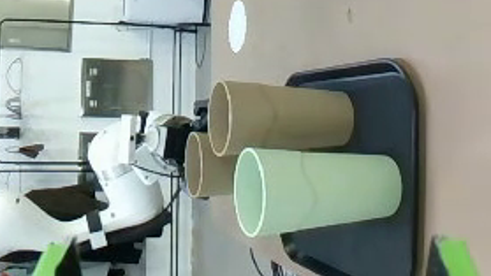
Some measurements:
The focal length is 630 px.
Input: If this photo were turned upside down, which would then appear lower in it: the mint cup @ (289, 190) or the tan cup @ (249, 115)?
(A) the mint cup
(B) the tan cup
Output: B
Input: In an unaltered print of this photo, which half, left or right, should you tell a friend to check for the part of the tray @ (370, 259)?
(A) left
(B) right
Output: B
